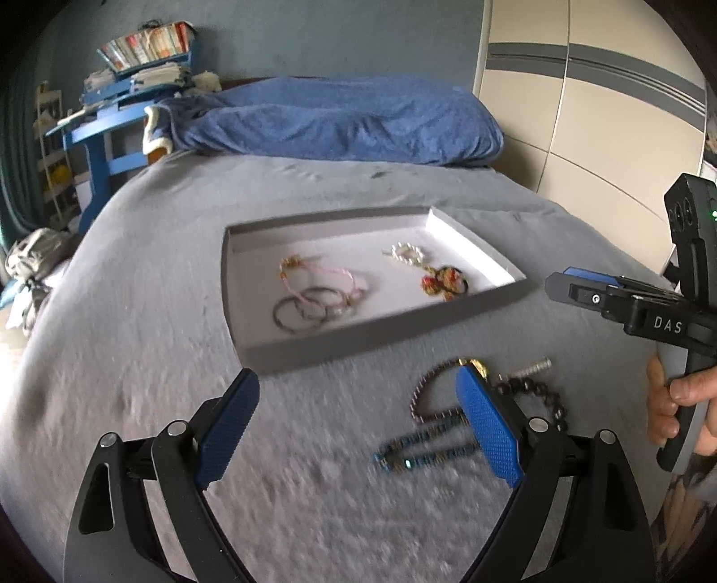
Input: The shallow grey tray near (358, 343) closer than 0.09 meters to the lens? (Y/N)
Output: N
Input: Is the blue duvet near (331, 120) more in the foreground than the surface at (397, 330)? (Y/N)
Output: N
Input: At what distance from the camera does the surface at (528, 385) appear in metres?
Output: 0.186 meters
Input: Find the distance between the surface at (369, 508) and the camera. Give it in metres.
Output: 0.120 meters
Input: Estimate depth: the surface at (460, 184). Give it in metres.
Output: 0.703 meters
